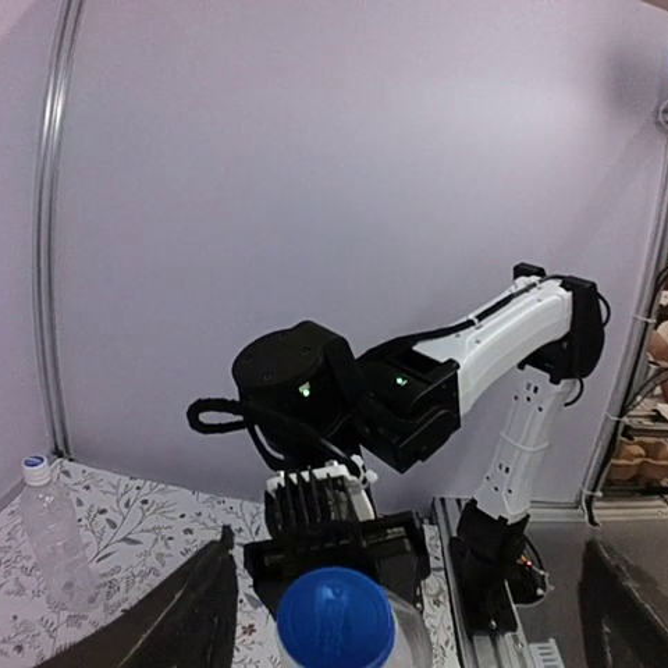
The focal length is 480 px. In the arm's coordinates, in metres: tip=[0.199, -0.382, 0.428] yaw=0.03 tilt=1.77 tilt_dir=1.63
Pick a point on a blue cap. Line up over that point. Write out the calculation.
Blue cap: pixel (334, 613)
Going straight down, the gripper lands at: (393, 634)
Gap right in the picture ≈ -0.015 m
Gap up in the picture ≈ 0.004 m
Picture right, in the arm's axes = (cos(yaw), sin(yaw)) = (cos(0.03), sin(0.03)) = (1.000, 0.030)
Picture up, in the arm's axes = (-sin(yaw), cos(yaw)) = (-0.030, 1.000)
Move = gap right × picture right + gap up × picture up = -0.015 × (1.000, 0.030) + 0.004 × (-0.030, 1.000) = (-0.015, 0.004) m
Goal = tip + move = (0.199, -0.382) + (-0.015, 0.004) = (0.184, -0.378) m
Distance to move = √((-0.015)² + 0.004²) = 0.016 m
Lined up to begin with (within 0.02 m)? 0.016 < 0.02, so yes
